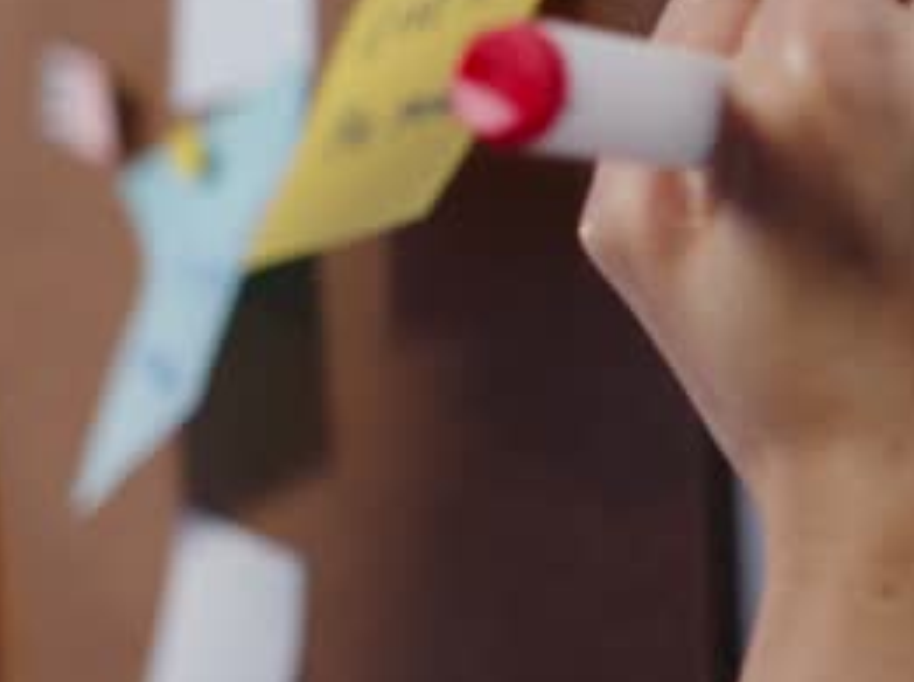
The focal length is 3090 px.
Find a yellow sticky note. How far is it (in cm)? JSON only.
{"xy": [421, 40], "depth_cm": 50.3}
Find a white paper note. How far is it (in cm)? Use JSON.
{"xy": [222, 676], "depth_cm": 56.2}
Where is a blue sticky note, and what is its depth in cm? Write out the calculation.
Pixel: (187, 274)
Edge pixels: (92, 508), (292, 71)
Size in the image = sqrt((292 - 92)^2 + (508 - 71)^2) = 481 px
Real size ≈ 8.8 cm
Distance = focal length * real size / size in the image = 3090 * 8.8 / 481 = 56.5 cm
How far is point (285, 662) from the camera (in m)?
0.557
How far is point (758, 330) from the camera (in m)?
0.398
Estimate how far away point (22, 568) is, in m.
0.632
